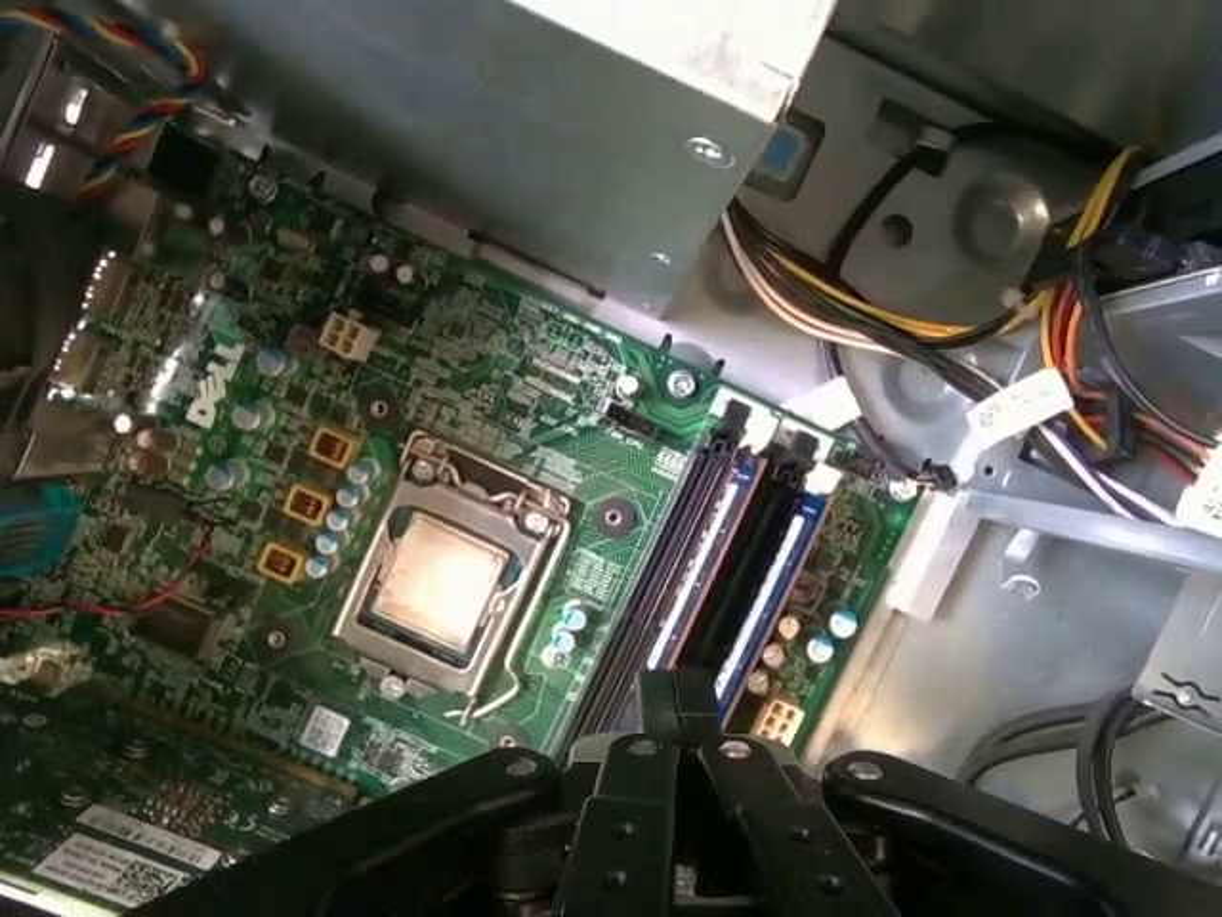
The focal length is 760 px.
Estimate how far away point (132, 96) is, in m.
0.179
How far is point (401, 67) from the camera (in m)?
0.111
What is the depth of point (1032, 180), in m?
0.227
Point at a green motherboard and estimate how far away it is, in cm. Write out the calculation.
Pixel: (379, 491)
Opposite edges: (71, 492), (574, 720)
Apparent span = sqrt((574 - 71)**2 + (720 - 492)**2) = 552 px
Physical span ~ 16.1 cm
Depth = focal length * physical span / apparent span = 760 * 16.1 / 552 = 22.2 cm
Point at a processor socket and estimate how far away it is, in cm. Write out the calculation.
Pixel: (461, 564)
Opposite edges: (410, 677), (499, 464)
Apparent span = sqrt((499 - 410)**2 + (677 - 464)**2) = 231 px
Physical span ~ 6.7 cm
Depth = focal length * physical span / apparent span = 760 * 6.7 / 231 = 22.0 cm
